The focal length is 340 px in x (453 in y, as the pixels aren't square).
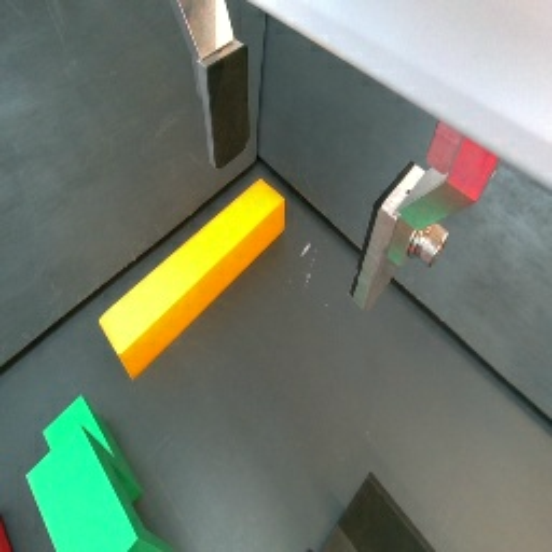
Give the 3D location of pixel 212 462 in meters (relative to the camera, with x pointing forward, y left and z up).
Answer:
(0.273, 0.046, -0.112)

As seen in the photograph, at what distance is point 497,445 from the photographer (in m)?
0.281

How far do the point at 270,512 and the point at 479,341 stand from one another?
22.1 centimetres

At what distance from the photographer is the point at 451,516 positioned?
0.256 metres

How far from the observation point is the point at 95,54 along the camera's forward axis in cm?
26.0

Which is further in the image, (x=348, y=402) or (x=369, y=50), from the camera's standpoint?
(x=348, y=402)

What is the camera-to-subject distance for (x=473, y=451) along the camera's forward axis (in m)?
0.278

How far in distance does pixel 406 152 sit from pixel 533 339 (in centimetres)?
15.6

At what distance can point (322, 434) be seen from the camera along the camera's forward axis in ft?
0.932

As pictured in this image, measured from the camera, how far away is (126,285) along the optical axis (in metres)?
0.353

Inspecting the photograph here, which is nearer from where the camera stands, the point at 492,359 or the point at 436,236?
the point at 436,236

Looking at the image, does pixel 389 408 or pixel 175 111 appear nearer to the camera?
pixel 389 408

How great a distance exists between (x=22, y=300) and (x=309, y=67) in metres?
0.318

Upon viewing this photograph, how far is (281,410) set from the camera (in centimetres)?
29.3

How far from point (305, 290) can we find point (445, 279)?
13.5cm

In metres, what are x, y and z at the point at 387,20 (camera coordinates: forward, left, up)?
(0.061, -0.021, 0.035)

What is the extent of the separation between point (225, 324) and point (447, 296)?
21.6 cm

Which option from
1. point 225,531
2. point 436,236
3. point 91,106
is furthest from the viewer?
point 91,106

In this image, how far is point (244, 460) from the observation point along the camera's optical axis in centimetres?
27.4

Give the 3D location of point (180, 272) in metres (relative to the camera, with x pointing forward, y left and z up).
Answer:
(0.315, 0.083, 0.004)

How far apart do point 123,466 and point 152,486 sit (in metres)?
0.029

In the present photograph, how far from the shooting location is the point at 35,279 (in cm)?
30.8

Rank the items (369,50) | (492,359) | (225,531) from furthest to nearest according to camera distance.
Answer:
(492,359) → (225,531) → (369,50)
